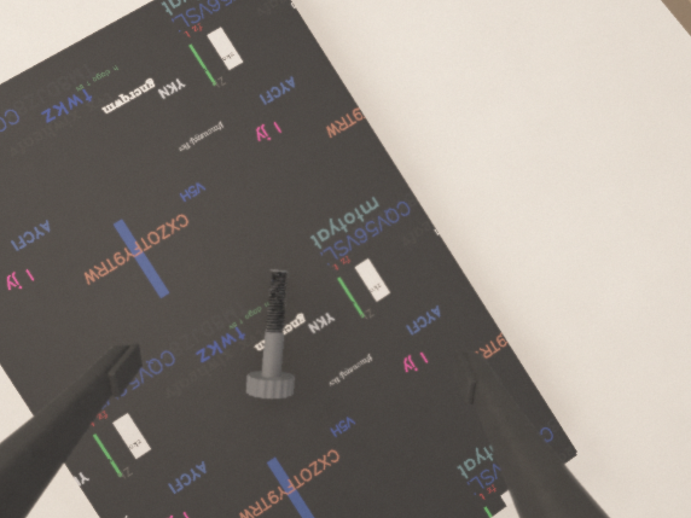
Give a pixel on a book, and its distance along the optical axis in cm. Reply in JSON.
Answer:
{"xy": [175, 260], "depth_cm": 14.1}

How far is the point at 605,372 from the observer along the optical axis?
16.3cm

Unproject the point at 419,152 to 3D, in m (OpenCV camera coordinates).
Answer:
(0.027, -0.038, 0.161)

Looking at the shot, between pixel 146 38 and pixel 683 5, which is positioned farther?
pixel 683 5

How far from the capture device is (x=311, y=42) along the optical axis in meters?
0.148

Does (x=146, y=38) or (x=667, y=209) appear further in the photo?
(x=667, y=209)

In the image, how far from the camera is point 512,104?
0.540ft

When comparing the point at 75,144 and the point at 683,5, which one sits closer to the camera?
the point at 75,144

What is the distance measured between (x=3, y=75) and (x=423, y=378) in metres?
0.174

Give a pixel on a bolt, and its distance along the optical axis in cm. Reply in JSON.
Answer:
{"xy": [272, 373], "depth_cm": 13.2}

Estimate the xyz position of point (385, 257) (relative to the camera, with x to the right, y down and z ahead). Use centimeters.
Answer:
(1.3, 0.0, 14.7)

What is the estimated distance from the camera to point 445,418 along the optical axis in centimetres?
14.7

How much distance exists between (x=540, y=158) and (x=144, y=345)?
0.152 metres

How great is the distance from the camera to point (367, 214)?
0.483 feet

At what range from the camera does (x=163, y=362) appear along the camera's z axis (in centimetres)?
13.9

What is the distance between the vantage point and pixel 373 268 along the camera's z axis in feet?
0.481

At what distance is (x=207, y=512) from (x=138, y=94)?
135 mm

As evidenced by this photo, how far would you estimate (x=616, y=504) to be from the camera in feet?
0.530

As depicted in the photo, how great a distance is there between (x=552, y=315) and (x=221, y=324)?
4.62 inches
